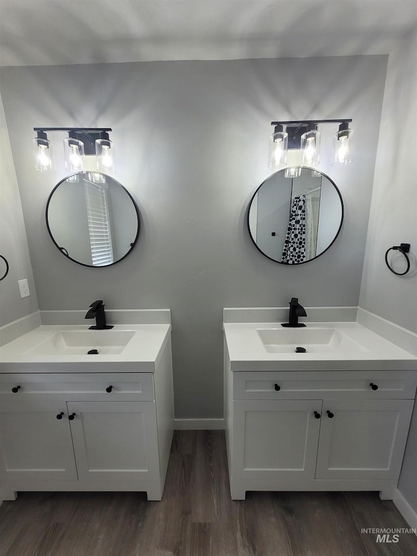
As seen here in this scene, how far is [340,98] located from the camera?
4.38ft

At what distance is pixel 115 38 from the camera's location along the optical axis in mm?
1177

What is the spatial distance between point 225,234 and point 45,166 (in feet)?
3.70

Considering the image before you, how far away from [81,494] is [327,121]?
8.49 feet

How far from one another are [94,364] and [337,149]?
175 cm

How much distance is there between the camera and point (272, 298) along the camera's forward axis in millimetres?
1557

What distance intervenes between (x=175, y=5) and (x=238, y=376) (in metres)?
1.78

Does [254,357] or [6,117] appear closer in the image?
[254,357]

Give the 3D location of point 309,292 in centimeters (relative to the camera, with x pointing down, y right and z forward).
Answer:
(10, 71, 155)

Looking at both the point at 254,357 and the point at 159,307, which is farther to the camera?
the point at 159,307

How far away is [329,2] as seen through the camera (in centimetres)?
102

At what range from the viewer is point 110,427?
118 centimetres

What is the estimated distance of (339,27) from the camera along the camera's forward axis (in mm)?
1127

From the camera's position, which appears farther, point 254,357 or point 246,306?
point 246,306

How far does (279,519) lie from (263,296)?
1.22 m

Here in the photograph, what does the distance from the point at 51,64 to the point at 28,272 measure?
1273mm

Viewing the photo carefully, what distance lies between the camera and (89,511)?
124cm

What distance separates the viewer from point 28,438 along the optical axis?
3.96ft

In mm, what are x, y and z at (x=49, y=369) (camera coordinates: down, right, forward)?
(466, -808, 1121)

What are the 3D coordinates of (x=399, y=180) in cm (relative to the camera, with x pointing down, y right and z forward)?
(-54, 106, 123)

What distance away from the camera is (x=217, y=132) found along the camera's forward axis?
138 centimetres
